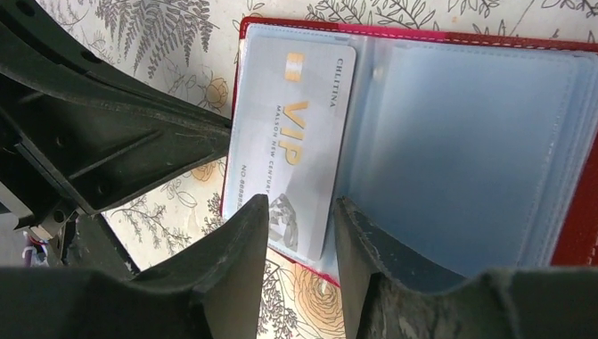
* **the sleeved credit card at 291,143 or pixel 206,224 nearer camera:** sleeved credit card at 291,143
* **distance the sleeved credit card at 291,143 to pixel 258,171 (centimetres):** 2.4
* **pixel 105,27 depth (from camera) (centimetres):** 29.3
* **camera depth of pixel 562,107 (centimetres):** 9.9
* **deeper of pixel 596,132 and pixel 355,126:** pixel 355,126
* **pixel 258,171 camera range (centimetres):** 17.2
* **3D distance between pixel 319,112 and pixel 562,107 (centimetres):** 7.9
